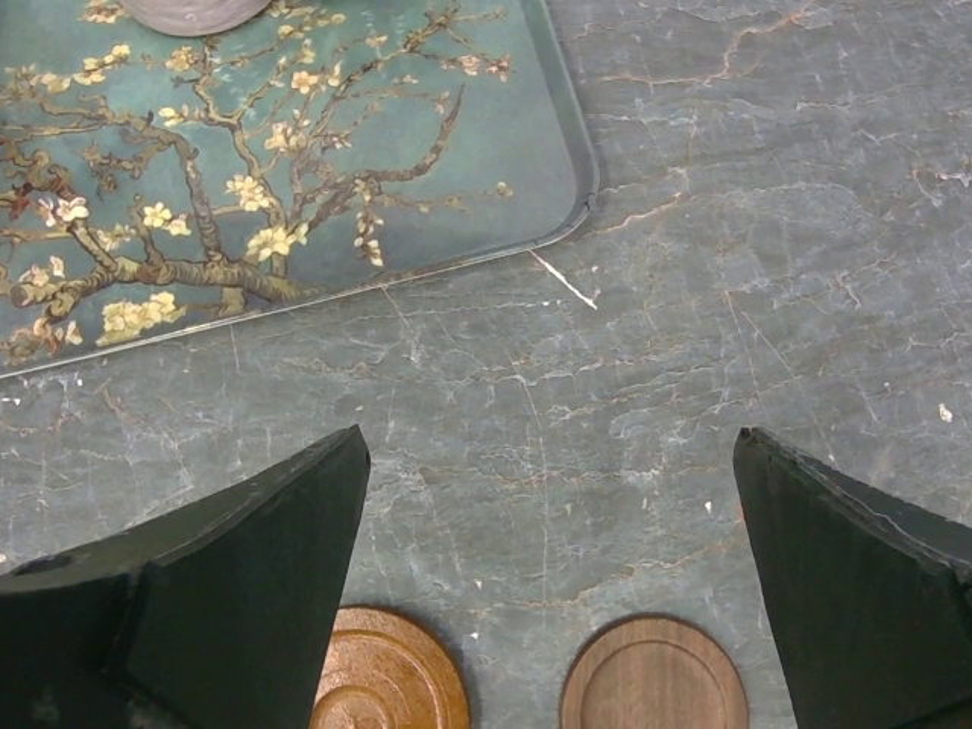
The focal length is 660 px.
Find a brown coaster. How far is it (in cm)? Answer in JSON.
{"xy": [655, 679], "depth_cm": 31.1}
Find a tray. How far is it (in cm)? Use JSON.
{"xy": [257, 170], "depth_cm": 36.8}
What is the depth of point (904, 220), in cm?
38.7
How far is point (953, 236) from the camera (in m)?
0.386
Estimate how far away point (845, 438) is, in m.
0.352
